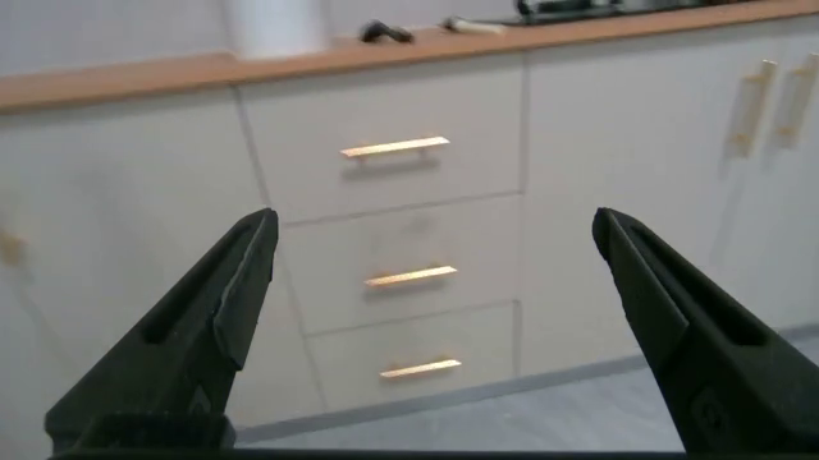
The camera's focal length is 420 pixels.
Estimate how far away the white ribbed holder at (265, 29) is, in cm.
52.9
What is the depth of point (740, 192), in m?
0.720
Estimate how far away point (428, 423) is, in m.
0.884
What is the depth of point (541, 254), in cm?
70.8
